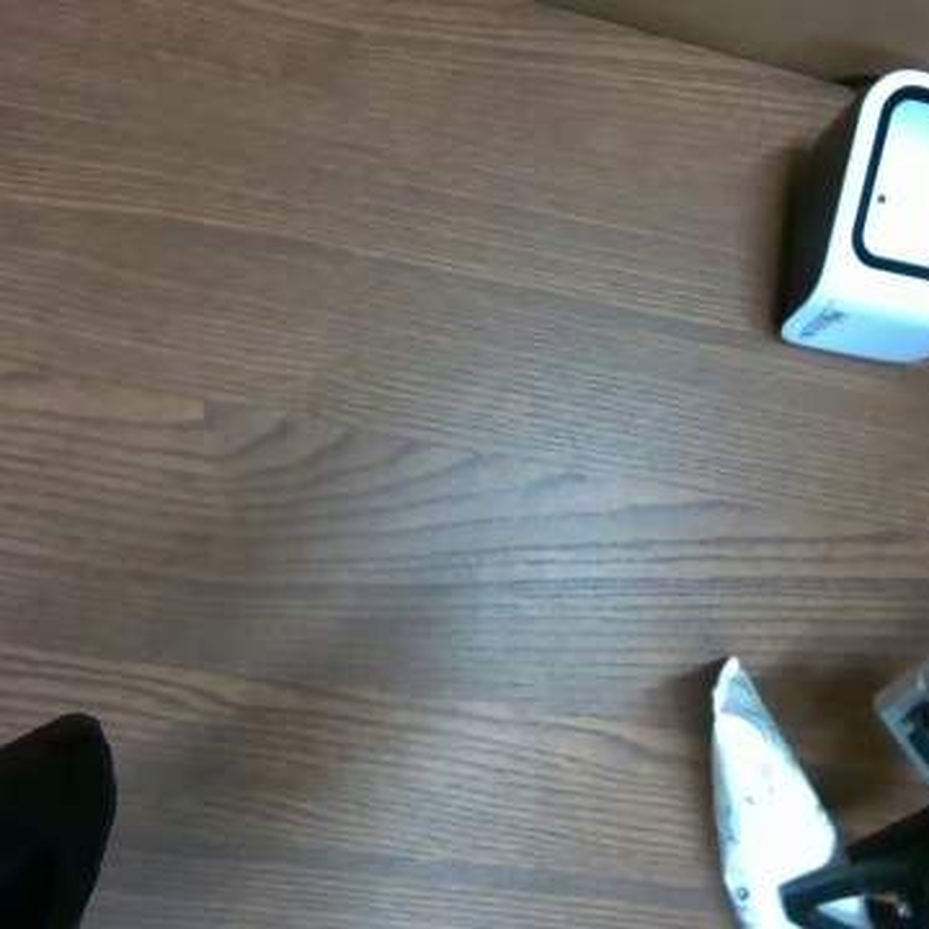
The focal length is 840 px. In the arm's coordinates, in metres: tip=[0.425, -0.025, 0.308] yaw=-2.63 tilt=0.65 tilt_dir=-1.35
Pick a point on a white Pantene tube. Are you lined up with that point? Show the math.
White Pantene tube: at (778, 837)
Spot straight below the gripper: (399, 639)
Gap right in the image ≈ 0.176 m
Gap up in the image ≈ -0.089 m
Image right, in the arm's axes = (cos(yaw), sin(yaw)) = (cos(-2.63), sin(-2.63)) = (-0.872, -0.490)
Image up, in the arm's axes = (-sin(yaw), cos(yaw)) = (0.490, -0.872)
Move = gap right × image right + gap up × image up = 0.176 × (-0.872, -0.490) + (-0.089) × (0.490, -0.872) = (-0.197, -0.009) m
New position = tip + move = (0.425, -0.025) + (-0.197, -0.009) = (0.228, -0.034) m
Distance to move = √((-0.197)² + (-0.009)²) = 0.197 m
Lined up (within 0.02 m)? 0.197 ≥ 0.02, so no
